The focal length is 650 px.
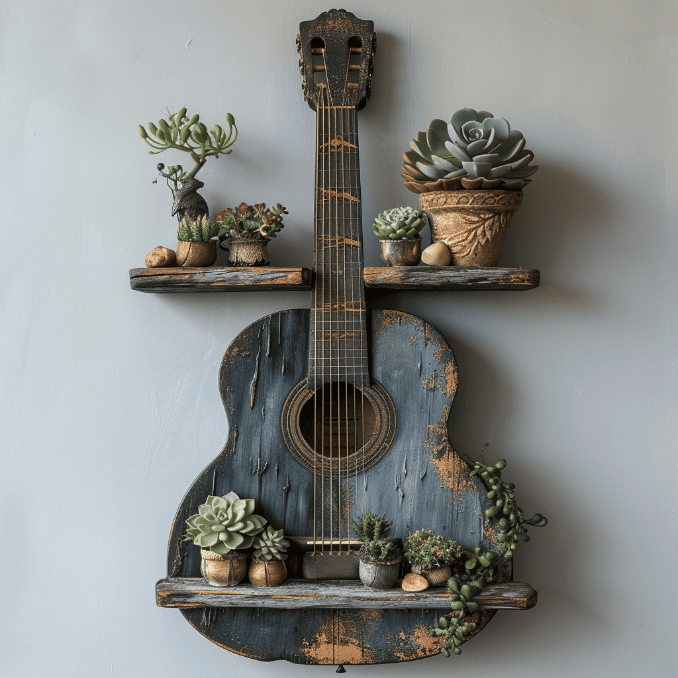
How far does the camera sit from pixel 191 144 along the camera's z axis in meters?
1.32

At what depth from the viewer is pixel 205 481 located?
47.5 inches

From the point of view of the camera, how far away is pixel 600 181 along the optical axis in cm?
130

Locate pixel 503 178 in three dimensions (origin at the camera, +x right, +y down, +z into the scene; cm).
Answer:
(30, -29, 117)

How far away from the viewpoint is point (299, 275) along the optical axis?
1.14 meters

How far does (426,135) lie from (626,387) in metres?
0.64

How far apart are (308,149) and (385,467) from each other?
0.65m

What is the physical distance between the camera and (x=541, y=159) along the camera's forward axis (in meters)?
1.30

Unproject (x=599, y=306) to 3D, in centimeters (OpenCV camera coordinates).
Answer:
(52, -6, 130)

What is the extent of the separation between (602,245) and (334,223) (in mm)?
548

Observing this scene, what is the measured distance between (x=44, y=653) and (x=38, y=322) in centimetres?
67

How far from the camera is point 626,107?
130 centimetres

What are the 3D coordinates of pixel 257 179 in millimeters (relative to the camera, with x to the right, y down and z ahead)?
(-164, -323, 1305)

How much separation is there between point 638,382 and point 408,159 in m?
0.64

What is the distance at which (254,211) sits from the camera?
1198mm

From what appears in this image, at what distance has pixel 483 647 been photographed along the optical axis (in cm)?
128

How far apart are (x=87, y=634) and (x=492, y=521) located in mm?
838

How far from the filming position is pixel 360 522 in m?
1.19
